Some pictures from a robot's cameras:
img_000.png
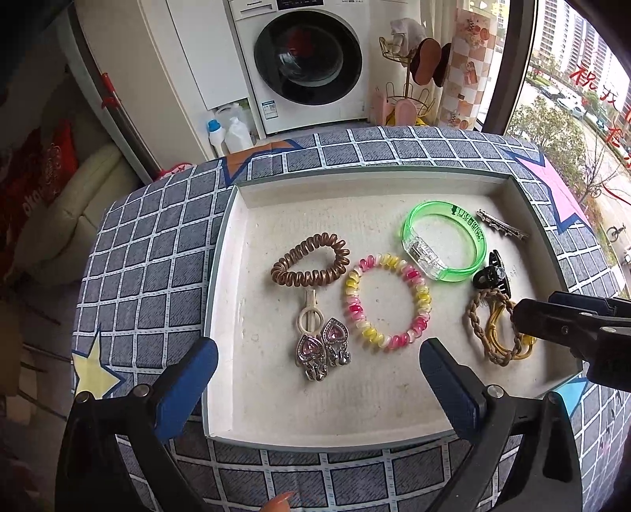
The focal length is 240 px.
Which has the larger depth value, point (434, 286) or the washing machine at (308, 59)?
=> The washing machine at (308, 59).
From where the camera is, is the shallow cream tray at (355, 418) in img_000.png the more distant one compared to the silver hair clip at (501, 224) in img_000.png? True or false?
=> False.
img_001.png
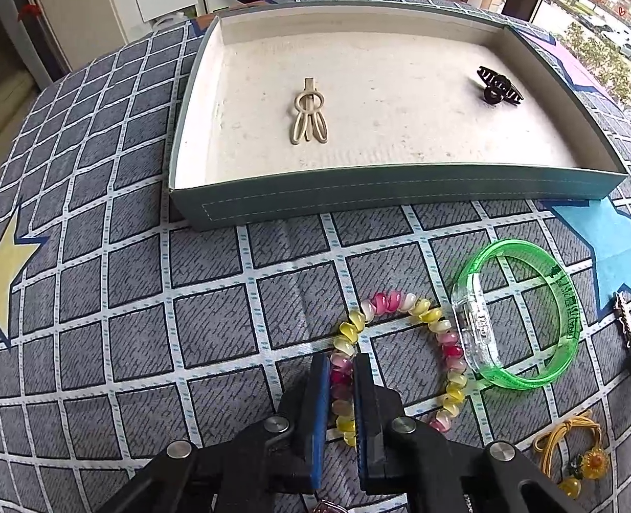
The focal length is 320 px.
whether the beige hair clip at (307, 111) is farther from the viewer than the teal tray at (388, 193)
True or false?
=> True.
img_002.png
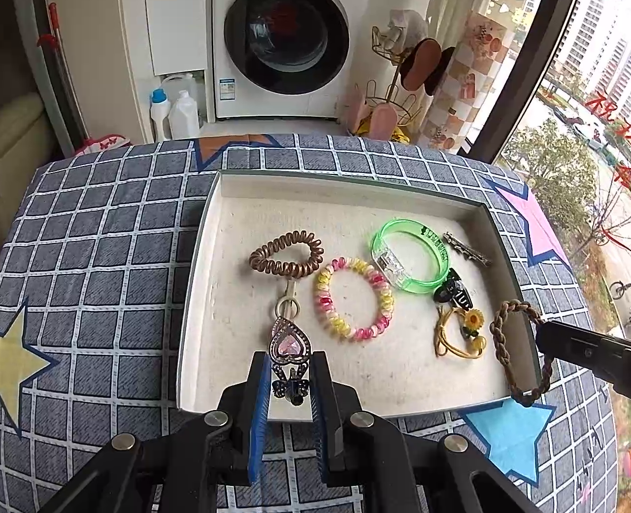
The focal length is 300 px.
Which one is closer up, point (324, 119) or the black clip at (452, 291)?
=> The black clip at (452, 291).
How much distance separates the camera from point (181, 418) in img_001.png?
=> 4 inches.
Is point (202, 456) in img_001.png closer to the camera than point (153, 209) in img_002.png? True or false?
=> True.
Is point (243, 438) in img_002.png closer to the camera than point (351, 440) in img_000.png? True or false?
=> True.
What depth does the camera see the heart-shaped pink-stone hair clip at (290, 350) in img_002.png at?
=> 5 inches.
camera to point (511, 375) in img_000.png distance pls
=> 5 inches.
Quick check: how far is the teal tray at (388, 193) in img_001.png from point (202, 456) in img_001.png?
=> 5 inches.
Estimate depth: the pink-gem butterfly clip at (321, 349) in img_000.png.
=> 6 inches.
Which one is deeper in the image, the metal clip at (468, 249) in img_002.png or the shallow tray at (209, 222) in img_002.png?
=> The metal clip.
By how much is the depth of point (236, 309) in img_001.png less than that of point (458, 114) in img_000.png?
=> 22 inches.
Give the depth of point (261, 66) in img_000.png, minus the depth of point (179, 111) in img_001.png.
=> 24 inches.
